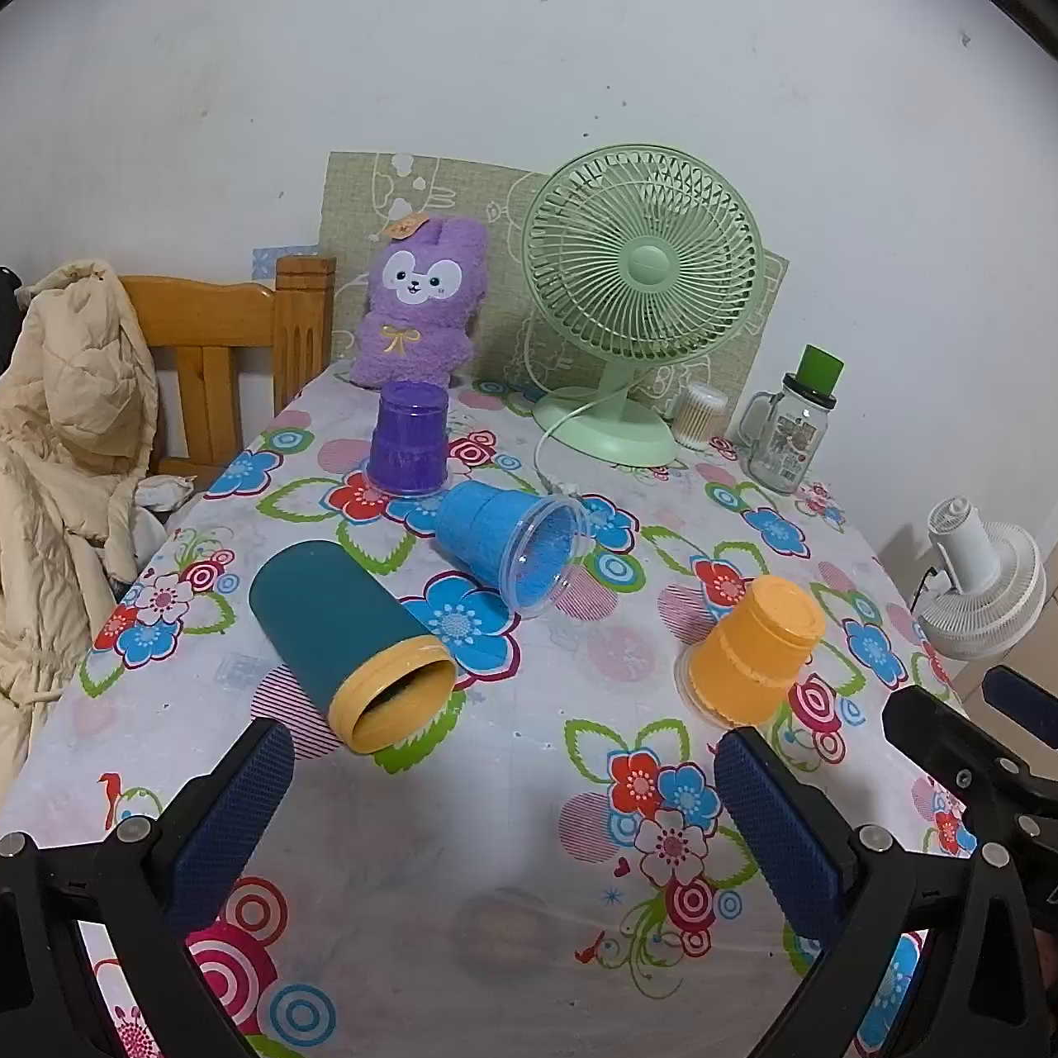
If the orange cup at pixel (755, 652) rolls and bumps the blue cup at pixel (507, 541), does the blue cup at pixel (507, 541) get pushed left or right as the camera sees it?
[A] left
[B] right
[A]
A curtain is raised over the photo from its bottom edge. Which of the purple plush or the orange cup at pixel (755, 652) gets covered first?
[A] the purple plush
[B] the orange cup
[B]
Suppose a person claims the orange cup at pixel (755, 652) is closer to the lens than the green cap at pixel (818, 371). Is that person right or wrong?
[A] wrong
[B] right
[B]
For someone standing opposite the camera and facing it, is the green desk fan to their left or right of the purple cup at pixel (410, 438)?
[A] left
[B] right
[A]
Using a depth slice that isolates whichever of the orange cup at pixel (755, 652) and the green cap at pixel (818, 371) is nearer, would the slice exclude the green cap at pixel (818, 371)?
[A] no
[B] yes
[B]
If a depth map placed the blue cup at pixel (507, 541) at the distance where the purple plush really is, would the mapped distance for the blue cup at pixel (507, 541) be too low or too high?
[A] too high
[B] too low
[A]
